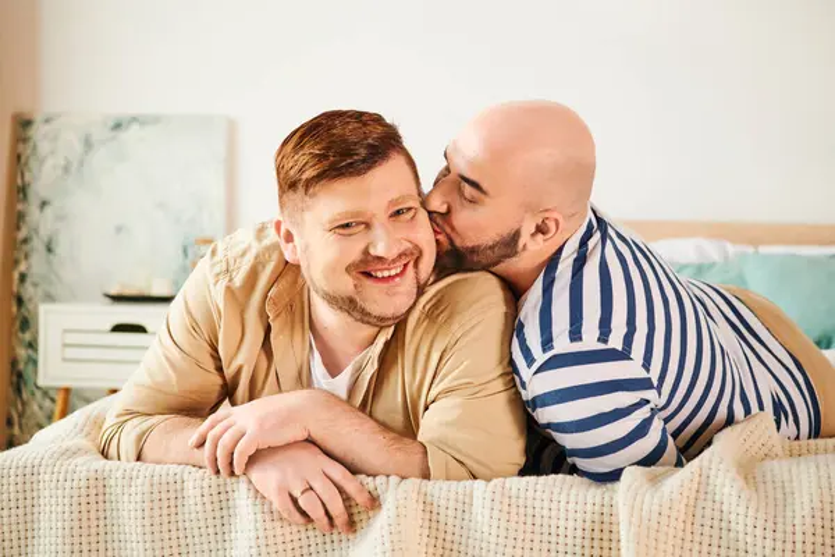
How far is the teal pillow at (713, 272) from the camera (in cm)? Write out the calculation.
Edge pixels: (676, 272), (741, 266)
Physical size ~ 20.4 cm
Apparent size = sqrt((741 - 676)**2 + (272 - 266)**2) = 65 px
Focal length ~ 840 px
Depth = focal length * physical size / apparent size = 840 * 20.4 / 65 = 263.6 cm
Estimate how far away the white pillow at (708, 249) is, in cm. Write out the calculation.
Edge pixels: (653, 250), (755, 250)
Physical size ~ 33.7 cm
Apparent size = 755 - 653 = 102 px
Depth = focal length * physical size / apparent size = 840 * 33.7 / 102 = 277.5 cm
